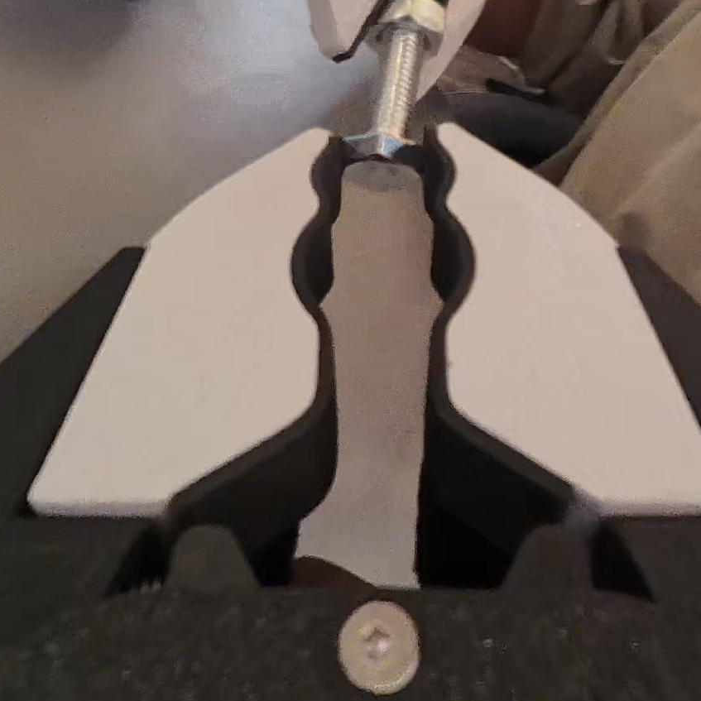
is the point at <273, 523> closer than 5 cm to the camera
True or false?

false

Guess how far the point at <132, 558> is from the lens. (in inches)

~3 in

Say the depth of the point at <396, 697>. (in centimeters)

~5 cm

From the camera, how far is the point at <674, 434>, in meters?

~0.07 m

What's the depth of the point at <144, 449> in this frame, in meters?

~0.07 m

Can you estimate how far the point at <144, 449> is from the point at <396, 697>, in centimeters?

~3 cm

